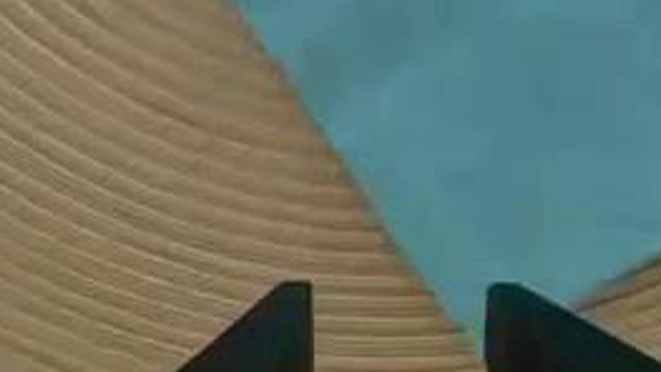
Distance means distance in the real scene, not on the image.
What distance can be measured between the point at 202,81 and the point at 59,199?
4.2 centimetres

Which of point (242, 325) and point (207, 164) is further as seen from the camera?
point (207, 164)

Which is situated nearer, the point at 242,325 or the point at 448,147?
the point at 242,325

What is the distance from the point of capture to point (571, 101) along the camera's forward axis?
17.0 cm

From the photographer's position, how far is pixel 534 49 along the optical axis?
16.6 cm

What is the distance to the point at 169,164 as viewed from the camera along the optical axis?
0.17 metres

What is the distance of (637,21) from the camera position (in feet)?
0.54

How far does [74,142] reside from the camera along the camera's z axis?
0.563ft

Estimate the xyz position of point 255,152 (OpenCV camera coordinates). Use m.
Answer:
(-0.016, -0.007, 0.173)

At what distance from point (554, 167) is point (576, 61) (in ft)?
0.07

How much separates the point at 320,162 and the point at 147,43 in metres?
0.04

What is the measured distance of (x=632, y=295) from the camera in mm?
185

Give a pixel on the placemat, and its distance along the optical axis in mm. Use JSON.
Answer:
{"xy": [13, 194], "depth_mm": 175}

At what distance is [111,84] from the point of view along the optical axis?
0.549 feet

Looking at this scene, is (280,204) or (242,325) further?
(280,204)

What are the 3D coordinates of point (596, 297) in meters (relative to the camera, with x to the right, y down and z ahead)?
(0.060, 0.025, 0.185)

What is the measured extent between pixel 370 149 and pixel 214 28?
41 mm

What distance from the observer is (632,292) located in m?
0.18
